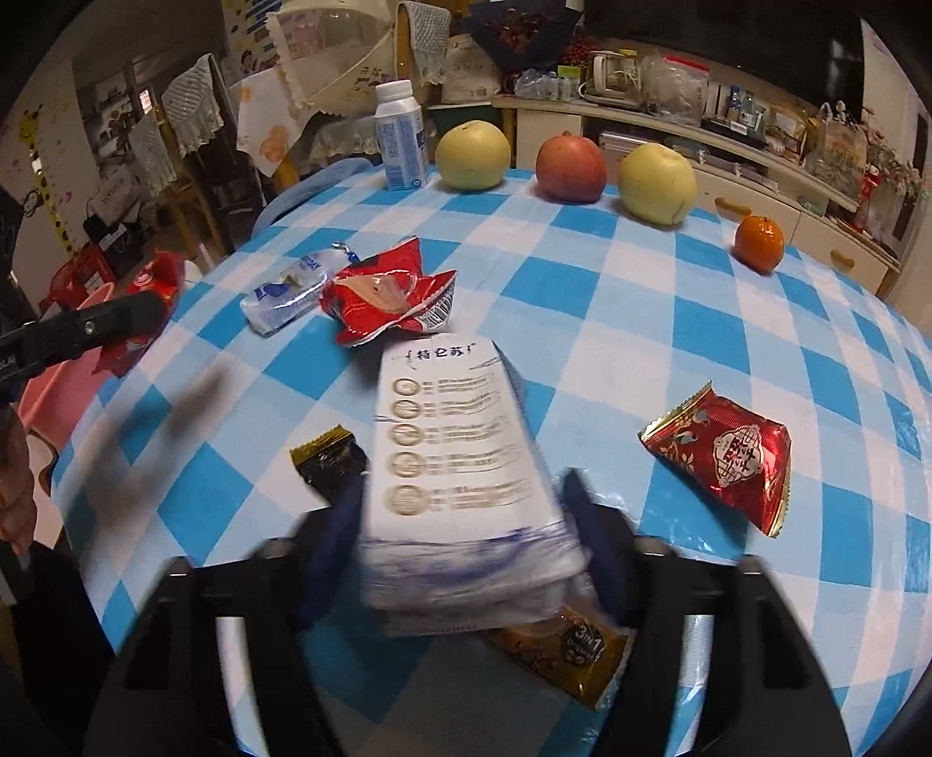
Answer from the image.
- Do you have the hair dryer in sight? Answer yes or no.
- No.
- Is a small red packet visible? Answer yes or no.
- Yes.
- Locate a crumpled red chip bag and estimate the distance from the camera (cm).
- <391, 292>, 17.7 centimeters
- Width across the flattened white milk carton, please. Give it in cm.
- 5.4 centimeters.
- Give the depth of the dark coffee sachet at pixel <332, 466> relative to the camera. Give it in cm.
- 14.5 centimeters.
